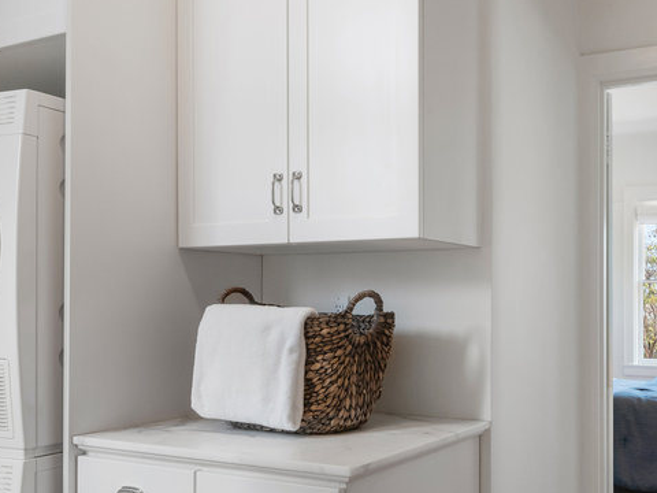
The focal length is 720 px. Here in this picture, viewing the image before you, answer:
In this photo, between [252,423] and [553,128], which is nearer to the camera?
[252,423]

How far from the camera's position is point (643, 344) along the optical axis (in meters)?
6.09

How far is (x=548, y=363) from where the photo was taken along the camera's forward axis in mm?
2370

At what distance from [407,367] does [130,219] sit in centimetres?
86

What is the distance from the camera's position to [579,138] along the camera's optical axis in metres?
2.72

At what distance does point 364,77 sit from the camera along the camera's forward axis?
74.8 inches

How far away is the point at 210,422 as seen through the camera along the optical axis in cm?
213

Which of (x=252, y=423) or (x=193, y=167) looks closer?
(x=252, y=423)

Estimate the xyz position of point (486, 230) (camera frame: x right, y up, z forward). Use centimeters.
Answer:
(46, 4, 204)

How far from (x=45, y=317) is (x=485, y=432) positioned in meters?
1.16

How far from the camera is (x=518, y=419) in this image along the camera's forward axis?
2.13 metres

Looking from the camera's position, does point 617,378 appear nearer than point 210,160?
No

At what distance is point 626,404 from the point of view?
368cm

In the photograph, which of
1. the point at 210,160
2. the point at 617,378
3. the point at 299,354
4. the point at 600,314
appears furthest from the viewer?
the point at 617,378

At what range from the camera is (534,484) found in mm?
2201

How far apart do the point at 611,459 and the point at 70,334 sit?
194cm

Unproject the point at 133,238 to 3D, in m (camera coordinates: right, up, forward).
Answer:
(-0.50, 0.01, 2.10)

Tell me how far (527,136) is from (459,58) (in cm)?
46

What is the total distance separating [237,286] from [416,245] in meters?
0.64

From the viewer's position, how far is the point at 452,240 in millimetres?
1910

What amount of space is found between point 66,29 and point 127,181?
0.38m

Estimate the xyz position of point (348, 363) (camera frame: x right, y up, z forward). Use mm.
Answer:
(60, -302, 1840)

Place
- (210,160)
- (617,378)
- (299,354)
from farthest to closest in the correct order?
(617,378) > (210,160) > (299,354)
